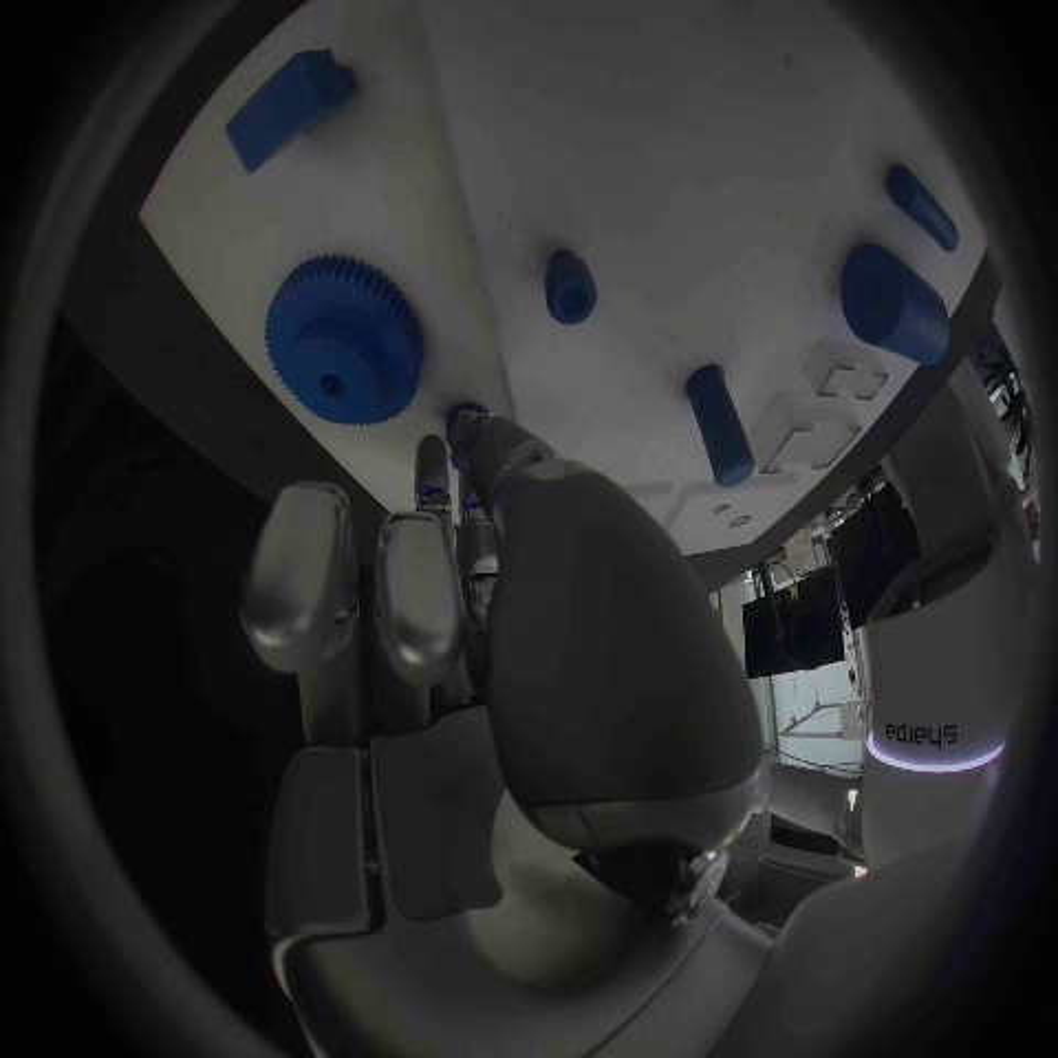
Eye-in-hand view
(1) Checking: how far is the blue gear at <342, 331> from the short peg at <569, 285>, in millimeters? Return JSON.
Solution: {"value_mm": 70}
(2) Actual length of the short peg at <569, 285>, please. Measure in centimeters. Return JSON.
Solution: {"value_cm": 1.8}
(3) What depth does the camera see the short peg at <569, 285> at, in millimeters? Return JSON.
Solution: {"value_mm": 62}
